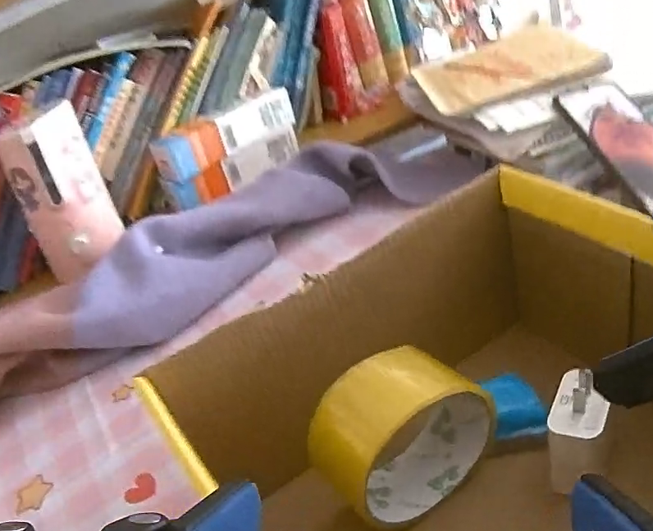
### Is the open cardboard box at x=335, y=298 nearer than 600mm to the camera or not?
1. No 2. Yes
2.

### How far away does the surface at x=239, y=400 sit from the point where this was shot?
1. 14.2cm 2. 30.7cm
2.

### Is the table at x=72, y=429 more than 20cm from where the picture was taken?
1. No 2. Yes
2.

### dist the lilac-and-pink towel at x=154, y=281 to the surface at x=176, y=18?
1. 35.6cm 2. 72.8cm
1.

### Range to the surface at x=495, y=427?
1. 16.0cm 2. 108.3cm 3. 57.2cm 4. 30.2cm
4.

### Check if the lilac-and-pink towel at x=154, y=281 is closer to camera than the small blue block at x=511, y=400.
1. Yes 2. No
2.

